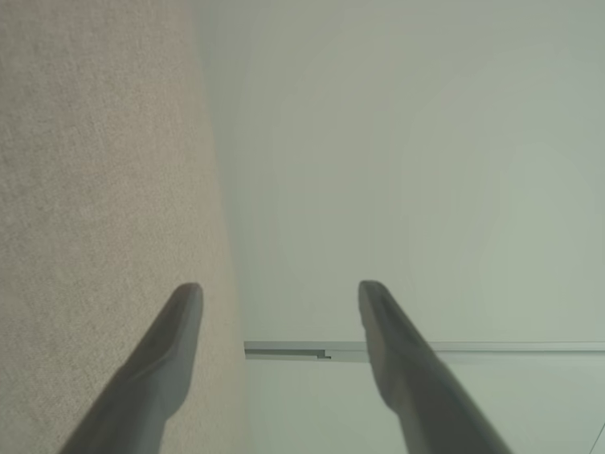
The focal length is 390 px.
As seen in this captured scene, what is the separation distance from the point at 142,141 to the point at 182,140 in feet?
0.218

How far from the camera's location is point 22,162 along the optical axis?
14.7cm

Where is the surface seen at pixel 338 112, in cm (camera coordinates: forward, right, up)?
(61.6, 5.4, 17.0)

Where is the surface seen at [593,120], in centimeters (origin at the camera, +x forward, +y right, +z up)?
(57.3, 40.7, 14.9)

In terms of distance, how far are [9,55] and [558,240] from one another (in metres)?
0.723

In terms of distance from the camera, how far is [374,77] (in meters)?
0.594

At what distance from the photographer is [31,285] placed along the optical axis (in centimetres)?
14.9

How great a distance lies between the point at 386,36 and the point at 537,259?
424mm

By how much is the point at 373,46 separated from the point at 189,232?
422 millimetres

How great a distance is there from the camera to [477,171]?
0.620m

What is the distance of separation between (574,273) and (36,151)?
2.484 feet

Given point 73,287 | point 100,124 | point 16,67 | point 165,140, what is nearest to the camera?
point 16,67

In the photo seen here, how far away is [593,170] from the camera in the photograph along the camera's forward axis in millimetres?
593

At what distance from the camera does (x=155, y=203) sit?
247 mm

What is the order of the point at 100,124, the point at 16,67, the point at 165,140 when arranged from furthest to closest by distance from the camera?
the point at 165,140 → the point at 100,124 → the point at 16,67

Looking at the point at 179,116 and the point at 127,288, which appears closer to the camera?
the point at 127,288

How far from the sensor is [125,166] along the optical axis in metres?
0.214

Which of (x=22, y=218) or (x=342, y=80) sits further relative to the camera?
(x=342, y=80)

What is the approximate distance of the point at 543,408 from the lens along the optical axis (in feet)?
2.462

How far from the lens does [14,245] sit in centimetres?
14.2

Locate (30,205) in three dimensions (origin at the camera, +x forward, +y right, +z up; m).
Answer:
(0.150, -0.106, 0.009)

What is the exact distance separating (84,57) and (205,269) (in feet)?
0.614
